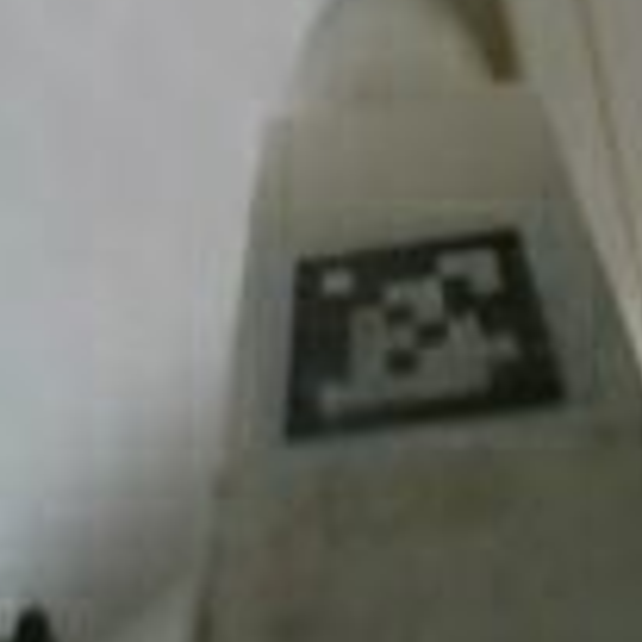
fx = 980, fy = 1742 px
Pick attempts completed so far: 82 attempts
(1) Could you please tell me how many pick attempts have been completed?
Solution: So far, 82 pick attempts have been completed.
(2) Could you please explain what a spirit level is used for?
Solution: A spirit level is used to check whether a surface is perfectly horizontal or vertical.
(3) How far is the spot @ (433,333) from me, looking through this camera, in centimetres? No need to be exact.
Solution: 8
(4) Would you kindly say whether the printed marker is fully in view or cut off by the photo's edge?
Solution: Fully in view
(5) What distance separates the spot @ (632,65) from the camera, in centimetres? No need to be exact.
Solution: 11
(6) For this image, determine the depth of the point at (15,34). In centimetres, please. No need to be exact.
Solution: 13
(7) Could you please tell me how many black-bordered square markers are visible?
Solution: One marker
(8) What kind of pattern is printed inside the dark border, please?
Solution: A blocky, pixel-like pattern
